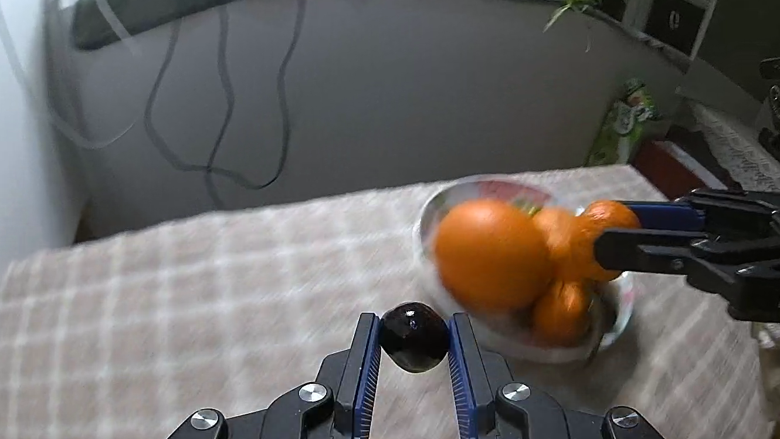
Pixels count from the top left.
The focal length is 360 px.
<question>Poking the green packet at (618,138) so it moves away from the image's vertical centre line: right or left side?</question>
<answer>left</answer>
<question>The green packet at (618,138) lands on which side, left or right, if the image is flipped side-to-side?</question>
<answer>left</answer>
